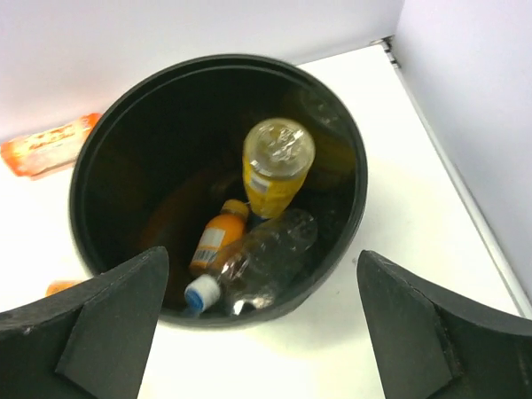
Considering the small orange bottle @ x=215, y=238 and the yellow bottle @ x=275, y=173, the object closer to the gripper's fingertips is the yellow bottle.
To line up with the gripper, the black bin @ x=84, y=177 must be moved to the right in this image.
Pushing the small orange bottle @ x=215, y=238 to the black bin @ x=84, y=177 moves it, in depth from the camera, closer
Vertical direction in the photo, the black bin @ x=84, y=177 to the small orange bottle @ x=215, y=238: down.
